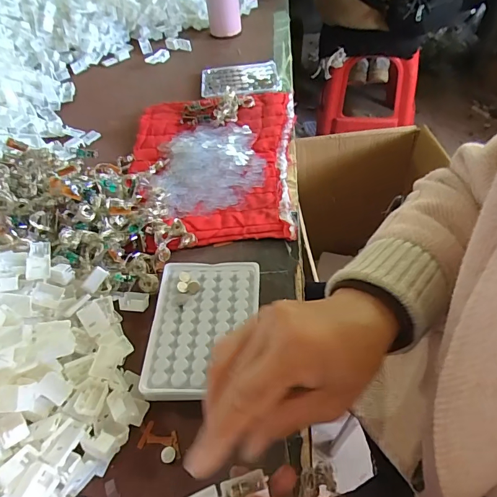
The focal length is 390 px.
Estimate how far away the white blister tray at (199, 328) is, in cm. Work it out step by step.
Endpoints: (215, 264), (185, 401)
Physical size ≈ 12.8 cm
Apparent size = √((215 - 185)² + (401 - 264)²) = 140 px
Distance = focal length × physical size / apparent size = 390 × 12.8 / 140 = 35.7 cm
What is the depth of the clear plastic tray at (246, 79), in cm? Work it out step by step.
Endpoints: (201, 85), (278, 76)
Physical size ≈ 13.3 cm
Apparent size = √((278 - 201)² + (85 - 76)²) = 78 px
Distance = focal length × physical size / apparent size = 390 × 13.3 / 78 = 66.5 cm
